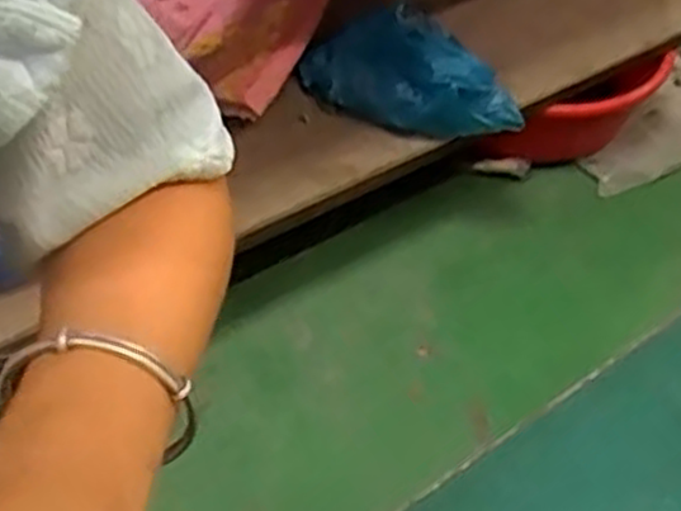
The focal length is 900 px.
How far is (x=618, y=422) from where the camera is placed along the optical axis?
338mm

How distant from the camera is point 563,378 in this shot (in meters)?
1.165

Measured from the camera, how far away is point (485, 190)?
4.681 ft

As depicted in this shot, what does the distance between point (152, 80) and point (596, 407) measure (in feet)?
0.683

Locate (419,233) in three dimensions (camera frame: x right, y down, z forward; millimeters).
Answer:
(124, -34, 1424)

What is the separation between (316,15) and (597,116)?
1.688ft

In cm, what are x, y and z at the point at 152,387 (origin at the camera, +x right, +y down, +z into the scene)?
(-5.9, 4.1, 28.3)

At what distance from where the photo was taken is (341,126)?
3.947 ft

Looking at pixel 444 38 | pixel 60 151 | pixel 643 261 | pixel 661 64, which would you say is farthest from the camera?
pixel 661 64

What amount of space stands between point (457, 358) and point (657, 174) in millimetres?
510

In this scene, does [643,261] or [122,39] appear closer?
[122,39]

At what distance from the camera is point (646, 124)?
152.8 centimetres

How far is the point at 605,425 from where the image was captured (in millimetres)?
338

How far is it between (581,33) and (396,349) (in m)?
0.624

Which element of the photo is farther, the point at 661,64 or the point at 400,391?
the point at 661,64

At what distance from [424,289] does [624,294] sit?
0.951 ft

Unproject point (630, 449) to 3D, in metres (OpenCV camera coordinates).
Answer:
(0.108, 0.072, 0.332)

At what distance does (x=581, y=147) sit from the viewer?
1.473 metres

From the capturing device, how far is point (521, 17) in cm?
149.8

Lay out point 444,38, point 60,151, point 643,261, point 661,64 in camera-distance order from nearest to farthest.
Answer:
point 60,151 < point 444,38 < point 643,261 < point 661,64

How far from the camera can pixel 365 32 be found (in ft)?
3.931

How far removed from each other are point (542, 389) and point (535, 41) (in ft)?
2.030

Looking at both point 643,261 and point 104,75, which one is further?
point 643,261
